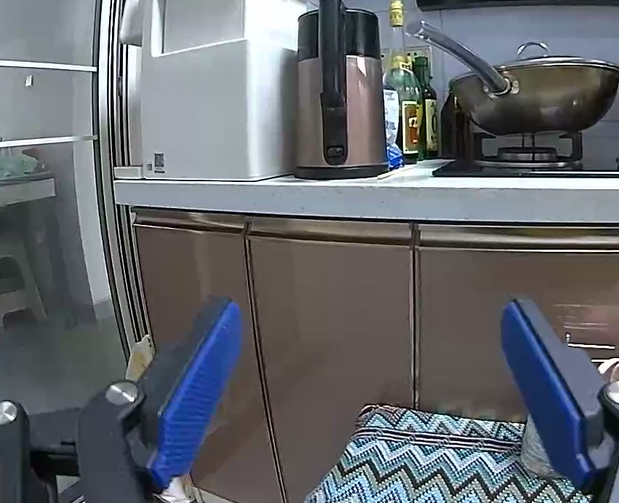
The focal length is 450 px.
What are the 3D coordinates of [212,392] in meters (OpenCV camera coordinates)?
(-0.025, 0.036, 0.108)

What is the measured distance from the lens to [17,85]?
74.4 cm

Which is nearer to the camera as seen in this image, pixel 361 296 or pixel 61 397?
pixel 361 296

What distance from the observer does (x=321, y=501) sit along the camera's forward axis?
457mm

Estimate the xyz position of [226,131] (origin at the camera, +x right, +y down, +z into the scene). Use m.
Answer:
(-0.128, -0.177, 0.650)

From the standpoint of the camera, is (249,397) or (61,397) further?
(61,397)

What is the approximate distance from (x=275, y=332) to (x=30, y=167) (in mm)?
628

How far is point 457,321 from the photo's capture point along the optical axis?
565mm

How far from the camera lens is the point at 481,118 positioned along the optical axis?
708 mm

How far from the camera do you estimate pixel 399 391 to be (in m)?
0.634

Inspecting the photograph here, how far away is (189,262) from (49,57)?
0.569m

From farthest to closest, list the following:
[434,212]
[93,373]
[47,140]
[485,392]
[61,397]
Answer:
[93,373] > [61,397] > [47,140] > [485,392] > [434,212]

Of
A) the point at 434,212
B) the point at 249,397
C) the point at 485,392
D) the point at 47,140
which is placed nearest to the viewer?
the point at 434,212

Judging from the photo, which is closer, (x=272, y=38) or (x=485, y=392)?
(x=485, y=392)

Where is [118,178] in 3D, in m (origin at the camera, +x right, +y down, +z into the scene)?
(-0.364, -0.124, 0.785)

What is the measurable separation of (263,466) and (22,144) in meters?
0.809

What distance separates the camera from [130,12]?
0.700 meters

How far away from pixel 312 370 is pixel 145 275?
360mm

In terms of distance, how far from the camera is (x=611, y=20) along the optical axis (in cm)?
77.5

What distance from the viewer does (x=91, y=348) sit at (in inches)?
39.60

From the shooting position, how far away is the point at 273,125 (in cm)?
67.0

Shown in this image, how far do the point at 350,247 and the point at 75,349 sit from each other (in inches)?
30.06

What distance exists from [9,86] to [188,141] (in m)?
0.460
